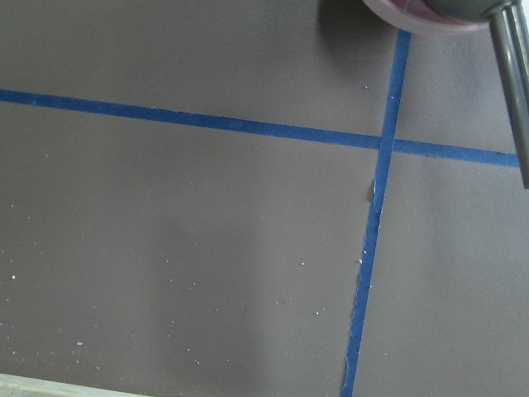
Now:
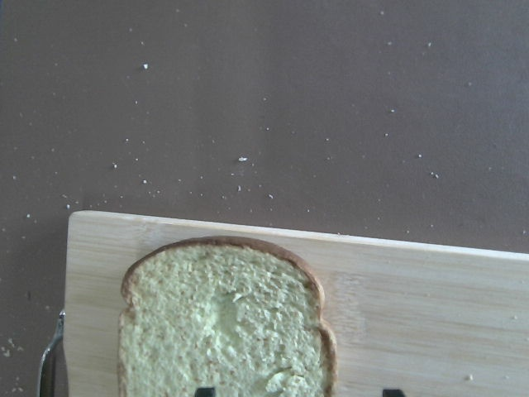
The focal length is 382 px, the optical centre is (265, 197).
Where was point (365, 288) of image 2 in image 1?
out of view
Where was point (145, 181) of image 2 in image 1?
[13, 352]
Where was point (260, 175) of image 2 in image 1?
[91, 354]
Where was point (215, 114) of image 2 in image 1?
[61, 313]
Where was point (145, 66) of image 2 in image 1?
[13, 277]
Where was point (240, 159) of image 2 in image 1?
[77, 343]
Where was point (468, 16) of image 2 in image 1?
[218, 268]
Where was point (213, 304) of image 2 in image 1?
out of view
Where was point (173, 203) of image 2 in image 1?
[33, 368]
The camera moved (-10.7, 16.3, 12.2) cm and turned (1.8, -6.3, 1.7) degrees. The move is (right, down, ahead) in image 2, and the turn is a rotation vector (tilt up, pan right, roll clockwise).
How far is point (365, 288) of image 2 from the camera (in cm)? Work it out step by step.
In image 1: out of view, so can't triangulate
Depth ≈ 19.6 cm
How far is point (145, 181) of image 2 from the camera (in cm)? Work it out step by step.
In image 1: (13, 352)
Lens distortion: small
Corrected for the turn = (13, 352) rotated by (-1.8, 6.3, -1.7) degrees = (71, 362)
Shift in y = 362 - 181 = 181 px
Pixels from centre = 362 - 197 = 165 px
Depth = (focal length * move down - pixels from centre * move ahead) / shift = (382 * 16.3 - 165 * 12.2) / 181 = (6226.6 - 2013) / 181 = 4213.6 / 181 = 23.3 cm
